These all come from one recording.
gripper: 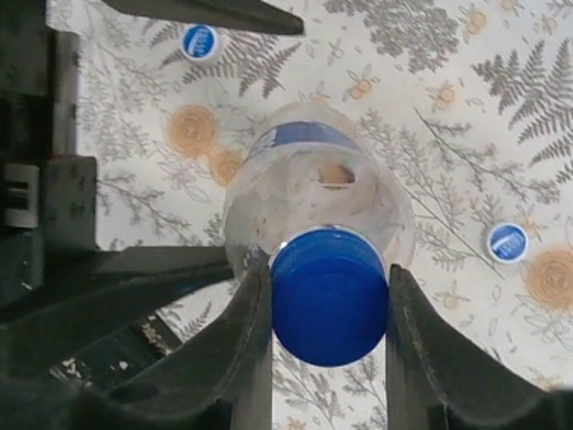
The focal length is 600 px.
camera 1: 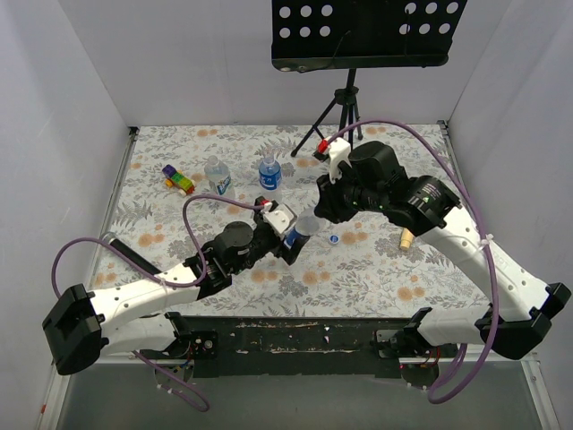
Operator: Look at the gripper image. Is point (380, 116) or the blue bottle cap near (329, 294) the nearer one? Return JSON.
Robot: {"estimate": "blue bottle cap near (329, 294)"}
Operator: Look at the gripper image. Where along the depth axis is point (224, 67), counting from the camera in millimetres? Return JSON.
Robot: {"estimate_mm": 455}
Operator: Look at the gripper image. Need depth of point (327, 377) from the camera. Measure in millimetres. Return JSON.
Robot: {"estimate_mm": 437}
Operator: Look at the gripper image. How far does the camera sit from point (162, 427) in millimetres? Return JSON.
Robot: {"estimate_mm": 47}
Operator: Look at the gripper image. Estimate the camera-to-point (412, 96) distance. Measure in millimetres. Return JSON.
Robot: {"estimate_mm": 428}
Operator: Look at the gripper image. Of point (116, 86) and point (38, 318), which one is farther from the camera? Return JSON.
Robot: {"estimate": "point (116, 86)"}
